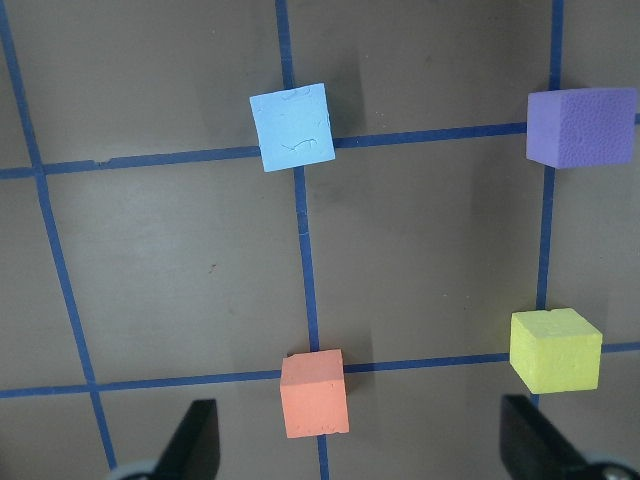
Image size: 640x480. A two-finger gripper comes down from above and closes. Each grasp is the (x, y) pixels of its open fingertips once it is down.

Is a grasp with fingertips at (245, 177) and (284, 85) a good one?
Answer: No

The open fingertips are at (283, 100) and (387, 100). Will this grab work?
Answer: No

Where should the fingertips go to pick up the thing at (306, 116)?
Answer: [[249, 134], [341, 118]]

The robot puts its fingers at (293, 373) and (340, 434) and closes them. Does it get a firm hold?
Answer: No

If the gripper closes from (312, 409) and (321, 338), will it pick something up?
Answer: No

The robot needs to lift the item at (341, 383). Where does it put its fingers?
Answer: [[275, 395], [355, 386]]

